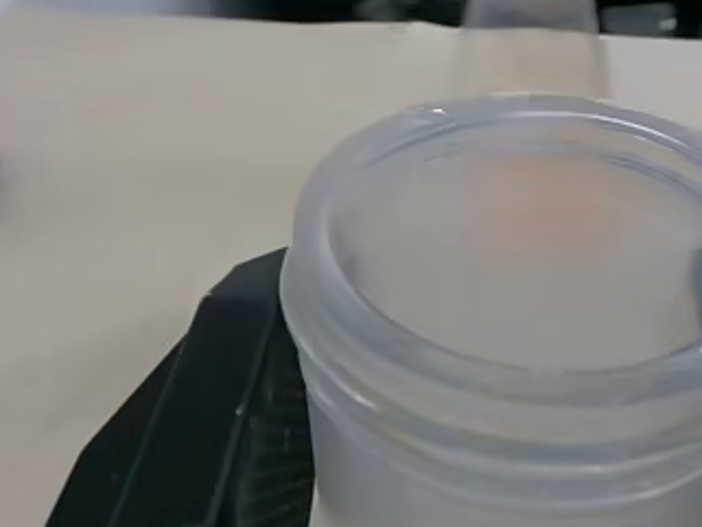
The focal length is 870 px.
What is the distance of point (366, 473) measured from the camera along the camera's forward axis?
0.231 ft

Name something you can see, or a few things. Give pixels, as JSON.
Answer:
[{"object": "clear wide-mouthed bottle", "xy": [545, 368]}]

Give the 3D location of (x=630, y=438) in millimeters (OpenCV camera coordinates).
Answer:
(20, 13, 61)

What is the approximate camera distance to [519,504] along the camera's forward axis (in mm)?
64

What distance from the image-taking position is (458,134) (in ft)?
0.286

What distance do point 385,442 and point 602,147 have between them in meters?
0.039

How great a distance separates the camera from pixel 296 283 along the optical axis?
0.237ft

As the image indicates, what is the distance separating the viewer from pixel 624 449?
0.061m

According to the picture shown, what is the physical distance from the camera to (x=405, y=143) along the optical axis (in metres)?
0.086

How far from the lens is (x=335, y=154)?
0.277 ft

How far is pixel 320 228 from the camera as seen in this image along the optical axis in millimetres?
75

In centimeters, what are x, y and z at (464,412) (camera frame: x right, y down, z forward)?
(0.8, 1.1, 6.2)
